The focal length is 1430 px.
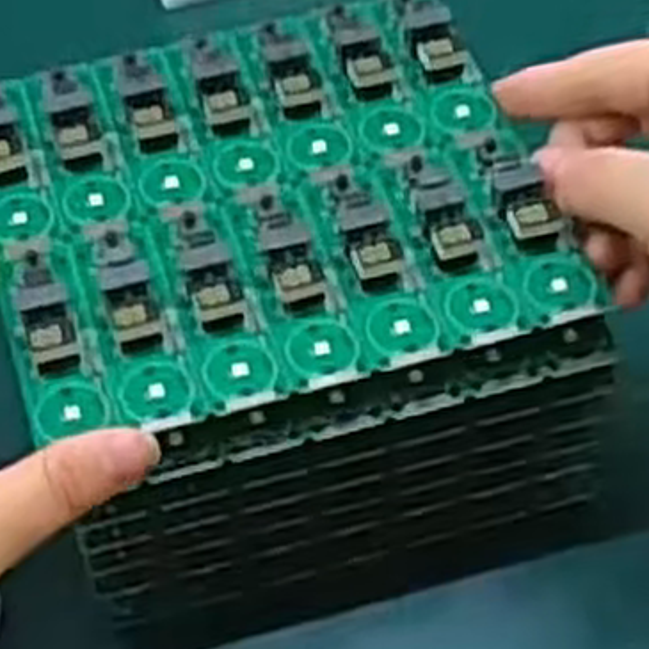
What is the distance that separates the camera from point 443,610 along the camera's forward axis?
16.00 inches

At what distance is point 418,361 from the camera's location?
0.361m

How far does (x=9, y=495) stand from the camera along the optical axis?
0.323 metres

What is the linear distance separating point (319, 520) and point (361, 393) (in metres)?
0.048

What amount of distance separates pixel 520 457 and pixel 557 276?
56mm

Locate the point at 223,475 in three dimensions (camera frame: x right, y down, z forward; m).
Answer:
(-0.026, 0.039, 0.364)

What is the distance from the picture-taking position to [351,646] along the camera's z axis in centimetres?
39.9

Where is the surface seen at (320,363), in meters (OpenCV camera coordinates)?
(-0.001, 0.010, 0.360)

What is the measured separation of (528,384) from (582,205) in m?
0.048

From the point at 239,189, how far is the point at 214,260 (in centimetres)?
3.2

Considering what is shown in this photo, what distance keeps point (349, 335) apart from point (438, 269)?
0.106ft

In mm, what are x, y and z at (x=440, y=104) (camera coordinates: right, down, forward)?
(33, -63, 415)

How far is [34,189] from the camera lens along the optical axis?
0.395 m

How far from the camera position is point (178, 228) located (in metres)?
0.385

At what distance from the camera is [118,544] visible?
37.7 centimetres

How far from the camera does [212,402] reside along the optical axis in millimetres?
352

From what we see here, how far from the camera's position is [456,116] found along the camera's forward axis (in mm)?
411

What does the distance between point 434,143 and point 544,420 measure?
83 mm
